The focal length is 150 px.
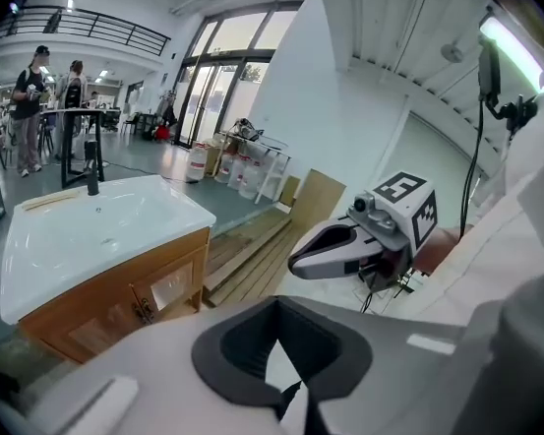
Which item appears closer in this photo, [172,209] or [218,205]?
[172,209]

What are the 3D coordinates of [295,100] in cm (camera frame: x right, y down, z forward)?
(38.0, -198.5, 214.7)

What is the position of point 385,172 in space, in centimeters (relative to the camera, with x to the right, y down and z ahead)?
(175.9, -72.5, 193.1)

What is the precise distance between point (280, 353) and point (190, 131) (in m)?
4.92

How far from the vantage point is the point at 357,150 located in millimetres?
2006

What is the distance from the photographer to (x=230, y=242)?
1320 mm

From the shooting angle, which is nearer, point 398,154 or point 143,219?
point 143,219

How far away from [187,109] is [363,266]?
17.201ft

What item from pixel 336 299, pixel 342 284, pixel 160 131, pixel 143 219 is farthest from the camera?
pixel 160 131

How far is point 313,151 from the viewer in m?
2.25

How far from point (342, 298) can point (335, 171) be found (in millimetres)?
1829

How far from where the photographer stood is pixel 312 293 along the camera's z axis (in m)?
1.32

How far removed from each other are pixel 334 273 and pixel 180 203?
0.54m

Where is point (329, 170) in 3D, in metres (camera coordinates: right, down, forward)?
(0.906, -0.757, 2.230)

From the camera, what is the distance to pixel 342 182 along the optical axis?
2194 mm

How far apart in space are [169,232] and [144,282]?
16.1 centimetres

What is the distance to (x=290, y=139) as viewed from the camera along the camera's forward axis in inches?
92.08

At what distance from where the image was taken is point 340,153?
2107 millimetres

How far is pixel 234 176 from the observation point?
7.380 feet

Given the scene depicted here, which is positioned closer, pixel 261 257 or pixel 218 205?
pixel 261 257

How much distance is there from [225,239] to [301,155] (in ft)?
6.02

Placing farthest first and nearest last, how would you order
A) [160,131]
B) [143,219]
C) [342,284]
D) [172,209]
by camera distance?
[160,131] → [342,284] → [172,209] → [143,219]

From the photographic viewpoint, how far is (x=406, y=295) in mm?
1754
